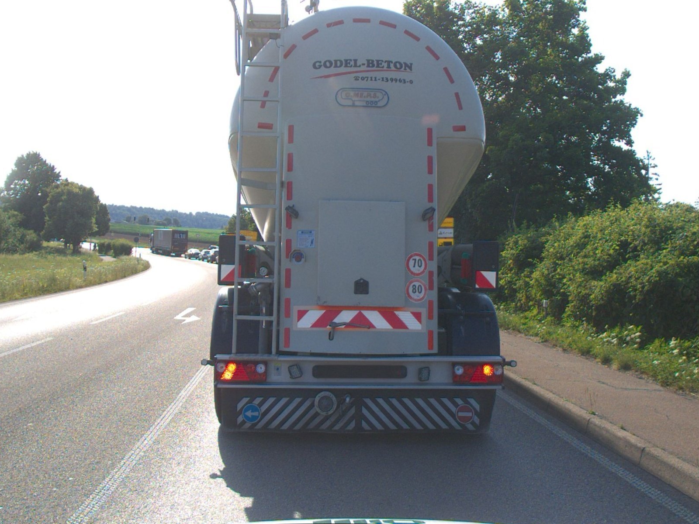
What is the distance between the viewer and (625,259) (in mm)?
13138

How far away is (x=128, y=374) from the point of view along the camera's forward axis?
9107 millimetres

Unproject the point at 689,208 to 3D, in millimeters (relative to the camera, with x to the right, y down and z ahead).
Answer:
(5769, -863, 12122)

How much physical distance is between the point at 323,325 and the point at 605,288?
747cm

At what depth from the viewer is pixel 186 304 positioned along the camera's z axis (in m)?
22.6

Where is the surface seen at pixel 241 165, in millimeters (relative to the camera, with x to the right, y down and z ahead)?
(-1007, -860, 6572)

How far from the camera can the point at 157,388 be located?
819 cm

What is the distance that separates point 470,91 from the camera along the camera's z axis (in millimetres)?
6383

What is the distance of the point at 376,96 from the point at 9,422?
434 centimetres

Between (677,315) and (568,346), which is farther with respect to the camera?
(568,346)

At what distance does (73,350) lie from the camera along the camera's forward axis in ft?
36.9

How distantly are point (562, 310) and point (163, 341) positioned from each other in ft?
27.2

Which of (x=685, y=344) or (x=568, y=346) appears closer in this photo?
(x=685, y=344)

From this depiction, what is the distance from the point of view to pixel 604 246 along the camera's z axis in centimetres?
1329

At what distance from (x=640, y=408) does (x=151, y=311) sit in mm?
14608

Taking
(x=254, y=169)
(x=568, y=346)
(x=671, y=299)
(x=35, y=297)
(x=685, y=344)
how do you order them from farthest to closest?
(x=35, y=297)
(x=568, y=346)
(x=671, y=299)
(x=685, y=344)
(x=254, y=169)

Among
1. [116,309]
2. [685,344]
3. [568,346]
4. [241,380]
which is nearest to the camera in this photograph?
[241,380]

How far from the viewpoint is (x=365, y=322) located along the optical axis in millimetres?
5862

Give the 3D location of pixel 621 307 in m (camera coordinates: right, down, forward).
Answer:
(4.51, 0.72, 11.84)

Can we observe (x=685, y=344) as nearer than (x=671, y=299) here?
Yes

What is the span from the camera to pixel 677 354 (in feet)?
29.8

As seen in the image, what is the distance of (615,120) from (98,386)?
2211 centimetres

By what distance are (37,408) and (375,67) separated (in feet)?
15.1
